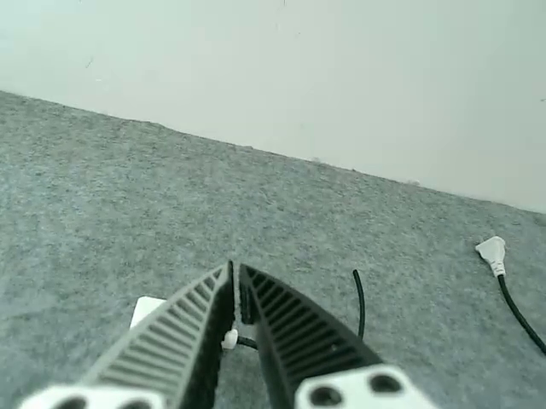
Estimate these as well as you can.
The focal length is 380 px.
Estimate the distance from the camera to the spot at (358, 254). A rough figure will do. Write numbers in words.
Three hundred thirty-two millimetres.

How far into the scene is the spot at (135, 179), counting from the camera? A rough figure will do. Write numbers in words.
Three hundred thirty-seven millimetres.

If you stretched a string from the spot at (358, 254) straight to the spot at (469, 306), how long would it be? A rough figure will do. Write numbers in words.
Ninety-six millimetres.

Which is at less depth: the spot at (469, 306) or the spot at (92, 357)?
The spot at (92, 357).

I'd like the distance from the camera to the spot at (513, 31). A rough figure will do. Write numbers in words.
Three hundred sixty-three millimetres.

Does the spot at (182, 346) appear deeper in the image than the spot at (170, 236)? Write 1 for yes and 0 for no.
0

